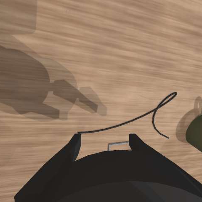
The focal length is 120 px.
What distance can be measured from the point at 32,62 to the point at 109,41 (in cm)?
11.8

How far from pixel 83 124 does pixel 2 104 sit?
130 millimetres

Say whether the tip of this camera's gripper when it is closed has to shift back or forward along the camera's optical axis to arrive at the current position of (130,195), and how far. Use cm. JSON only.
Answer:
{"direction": "back", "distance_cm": 12.6}

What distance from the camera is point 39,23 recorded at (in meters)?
0.156

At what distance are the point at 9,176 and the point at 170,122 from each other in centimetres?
34.8

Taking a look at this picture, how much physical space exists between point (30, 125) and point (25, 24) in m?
0.148

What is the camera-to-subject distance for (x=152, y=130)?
10.57 inches

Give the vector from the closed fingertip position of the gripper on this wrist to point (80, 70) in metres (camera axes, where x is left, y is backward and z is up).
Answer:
(0.038, -0.030, 0.099)

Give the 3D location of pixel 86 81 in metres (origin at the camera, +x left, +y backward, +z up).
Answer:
(0.024, -0.196, 0.032)

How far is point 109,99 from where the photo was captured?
217 mm

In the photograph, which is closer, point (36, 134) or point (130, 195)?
point (130, 195)

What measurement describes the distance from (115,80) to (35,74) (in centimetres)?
12.6

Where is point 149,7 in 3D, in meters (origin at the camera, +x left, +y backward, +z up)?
(-0.074, -0.183, 0.143)

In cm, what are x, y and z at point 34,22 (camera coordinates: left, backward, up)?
(8.7, -15.4, 10.3)

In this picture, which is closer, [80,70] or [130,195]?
[130,195]

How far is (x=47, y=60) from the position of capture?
0.564 ft

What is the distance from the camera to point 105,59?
192 millimetres

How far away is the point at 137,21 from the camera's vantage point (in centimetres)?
18.5

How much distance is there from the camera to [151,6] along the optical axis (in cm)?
18.3

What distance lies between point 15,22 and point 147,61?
0.202m

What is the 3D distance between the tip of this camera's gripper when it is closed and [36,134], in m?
0.126

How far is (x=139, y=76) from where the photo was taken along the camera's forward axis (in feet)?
0.711

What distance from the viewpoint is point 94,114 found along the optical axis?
220 millimetres
